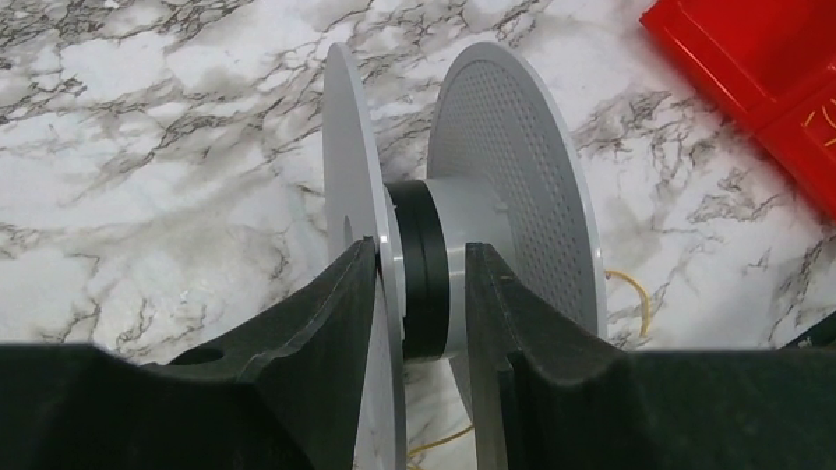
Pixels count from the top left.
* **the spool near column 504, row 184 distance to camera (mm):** 210
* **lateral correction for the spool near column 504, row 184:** right
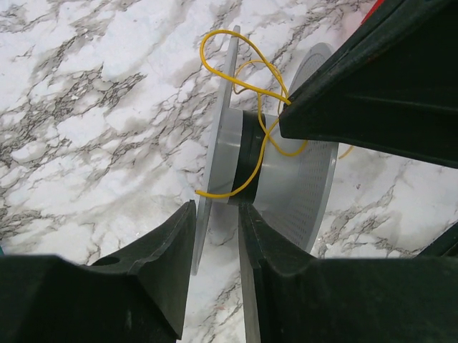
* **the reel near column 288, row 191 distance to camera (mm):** 196
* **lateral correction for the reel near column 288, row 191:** right
